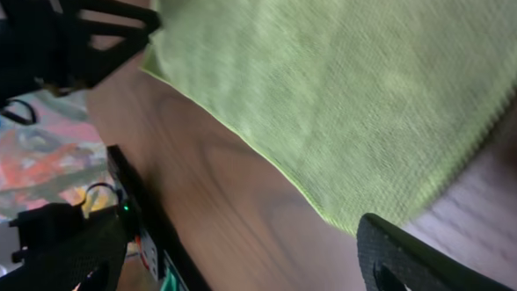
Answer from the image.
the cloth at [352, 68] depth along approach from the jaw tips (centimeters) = 6.4
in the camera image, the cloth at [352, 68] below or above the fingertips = above
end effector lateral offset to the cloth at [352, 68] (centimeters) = right: 5.4
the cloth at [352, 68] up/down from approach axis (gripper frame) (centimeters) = up: 4.2
